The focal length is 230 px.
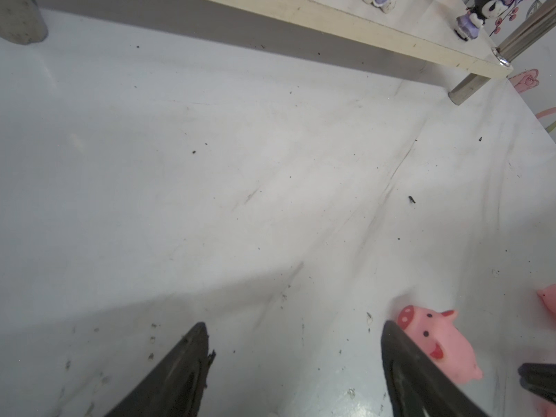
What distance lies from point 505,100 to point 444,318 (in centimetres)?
52.2

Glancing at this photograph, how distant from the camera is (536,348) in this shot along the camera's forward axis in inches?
7.49

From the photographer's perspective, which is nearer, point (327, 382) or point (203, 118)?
point (327, 382)

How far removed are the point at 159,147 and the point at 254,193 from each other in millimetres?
61

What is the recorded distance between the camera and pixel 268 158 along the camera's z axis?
0.169 m

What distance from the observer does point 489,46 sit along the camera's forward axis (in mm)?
275

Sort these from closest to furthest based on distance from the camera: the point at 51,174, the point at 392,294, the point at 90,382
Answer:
the point at 90,382 → the point at 51,174 → the point at 392,294

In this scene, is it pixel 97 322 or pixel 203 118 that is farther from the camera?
pixel 203 118

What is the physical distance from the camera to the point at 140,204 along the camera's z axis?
5.10 inches

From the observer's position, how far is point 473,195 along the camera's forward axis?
0.247 m

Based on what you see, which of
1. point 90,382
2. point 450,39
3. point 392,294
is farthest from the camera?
point 450,39

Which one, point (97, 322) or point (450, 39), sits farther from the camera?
point (450, 39)

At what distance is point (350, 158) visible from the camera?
0.200m

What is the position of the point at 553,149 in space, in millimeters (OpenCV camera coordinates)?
(539, -107, 413)

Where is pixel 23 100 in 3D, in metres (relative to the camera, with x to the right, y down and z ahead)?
(-0.131, -0.053, 0.131)

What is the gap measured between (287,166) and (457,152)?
9.48 inches

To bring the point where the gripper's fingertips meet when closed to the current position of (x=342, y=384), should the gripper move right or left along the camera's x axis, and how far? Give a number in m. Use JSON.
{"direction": "right", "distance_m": 0.029}

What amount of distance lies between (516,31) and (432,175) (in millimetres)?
207

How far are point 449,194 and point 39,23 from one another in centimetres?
33.7

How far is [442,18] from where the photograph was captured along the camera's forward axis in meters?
0.245

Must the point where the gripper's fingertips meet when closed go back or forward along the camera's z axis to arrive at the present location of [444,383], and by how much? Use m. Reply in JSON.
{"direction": "back", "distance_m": 0.034}

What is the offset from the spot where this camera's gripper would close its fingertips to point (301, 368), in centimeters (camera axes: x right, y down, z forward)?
(0.6, 3.0, 3.0)

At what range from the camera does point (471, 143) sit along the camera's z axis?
0.976 ft

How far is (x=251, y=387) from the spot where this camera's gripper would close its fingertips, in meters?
0.041

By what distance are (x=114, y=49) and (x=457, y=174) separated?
1.090ft

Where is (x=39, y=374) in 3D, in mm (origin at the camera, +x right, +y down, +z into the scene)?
(-88, 58, 96)

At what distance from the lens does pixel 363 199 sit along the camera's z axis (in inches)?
7.33
